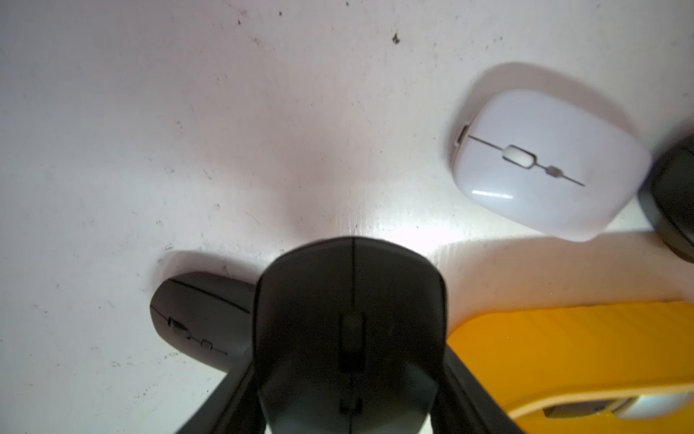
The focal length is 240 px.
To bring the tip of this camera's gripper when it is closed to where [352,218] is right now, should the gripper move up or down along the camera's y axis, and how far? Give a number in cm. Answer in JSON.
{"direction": "up", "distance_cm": 4.7}

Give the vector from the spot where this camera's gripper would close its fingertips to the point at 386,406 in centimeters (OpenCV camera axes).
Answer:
(1.1, 0.1, -2.7)

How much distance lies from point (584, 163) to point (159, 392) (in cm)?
33.0

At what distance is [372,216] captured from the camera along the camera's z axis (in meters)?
0.147

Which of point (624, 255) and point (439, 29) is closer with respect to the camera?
point (439, 29)

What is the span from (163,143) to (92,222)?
68 millimetres

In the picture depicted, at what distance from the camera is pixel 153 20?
0.350 feet

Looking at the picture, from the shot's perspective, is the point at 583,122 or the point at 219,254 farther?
the point at 219,254

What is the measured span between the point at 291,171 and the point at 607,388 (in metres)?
0.189

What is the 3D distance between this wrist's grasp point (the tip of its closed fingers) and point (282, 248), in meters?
0.078

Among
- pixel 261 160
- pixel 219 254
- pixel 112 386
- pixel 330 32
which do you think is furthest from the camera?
pixel 112 386

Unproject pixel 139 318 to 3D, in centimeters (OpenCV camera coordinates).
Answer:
(-14.7, 6.9, 17.1)

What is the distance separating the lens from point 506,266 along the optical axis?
0.546ft

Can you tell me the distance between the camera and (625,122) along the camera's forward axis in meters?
0.134

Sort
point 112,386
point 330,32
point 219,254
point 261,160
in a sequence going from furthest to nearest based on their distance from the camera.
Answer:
point 112,386
point 219,254
point 261,160
point 330,32

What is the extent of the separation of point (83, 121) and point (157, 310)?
0.341 ft

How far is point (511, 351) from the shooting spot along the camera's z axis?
14.8 cm

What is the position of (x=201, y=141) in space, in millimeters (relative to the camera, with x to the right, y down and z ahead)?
(-76, -35, 127)

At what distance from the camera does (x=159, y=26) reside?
0.353ft

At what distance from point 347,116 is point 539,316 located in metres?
0.184

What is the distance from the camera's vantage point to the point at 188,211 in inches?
5.57

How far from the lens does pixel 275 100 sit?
121 millimetres

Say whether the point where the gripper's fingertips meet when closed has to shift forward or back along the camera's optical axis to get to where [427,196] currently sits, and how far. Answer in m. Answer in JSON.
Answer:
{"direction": "forward", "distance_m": 0.049}

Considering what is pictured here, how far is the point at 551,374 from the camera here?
5.10 inches

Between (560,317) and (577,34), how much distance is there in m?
0.162

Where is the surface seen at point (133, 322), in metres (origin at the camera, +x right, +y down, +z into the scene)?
(-0.152, 0.072, 0.172)
